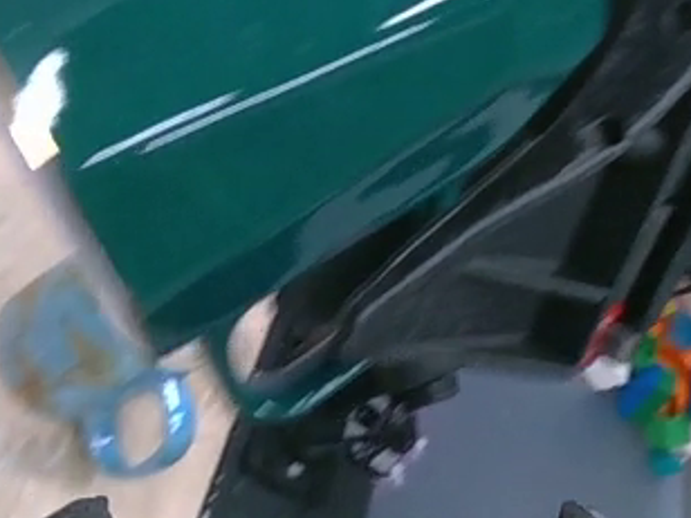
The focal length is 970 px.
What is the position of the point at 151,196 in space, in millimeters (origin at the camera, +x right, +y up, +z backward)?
(-33, 10, -170)

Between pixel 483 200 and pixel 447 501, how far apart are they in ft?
1.887

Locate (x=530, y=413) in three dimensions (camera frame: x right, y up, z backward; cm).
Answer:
(17.2, -14.4, -87.9)

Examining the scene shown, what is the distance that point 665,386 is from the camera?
981mm

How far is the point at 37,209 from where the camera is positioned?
59.6 cm

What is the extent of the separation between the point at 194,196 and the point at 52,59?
32 millimetres

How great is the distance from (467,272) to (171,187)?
78 mm

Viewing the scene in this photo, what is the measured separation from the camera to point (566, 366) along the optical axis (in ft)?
0.817

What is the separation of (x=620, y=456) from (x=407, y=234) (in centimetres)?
82.5

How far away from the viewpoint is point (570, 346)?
0.813 feet

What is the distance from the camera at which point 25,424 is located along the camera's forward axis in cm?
53.6

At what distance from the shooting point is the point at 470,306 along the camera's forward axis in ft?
0.755

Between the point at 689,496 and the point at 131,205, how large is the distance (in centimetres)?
99.1

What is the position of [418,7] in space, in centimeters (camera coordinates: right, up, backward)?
(1.4, 4.7, -18.9)

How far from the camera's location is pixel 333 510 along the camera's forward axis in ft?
2.175

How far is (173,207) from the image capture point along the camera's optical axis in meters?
0.172

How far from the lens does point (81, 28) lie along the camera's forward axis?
0.162 m
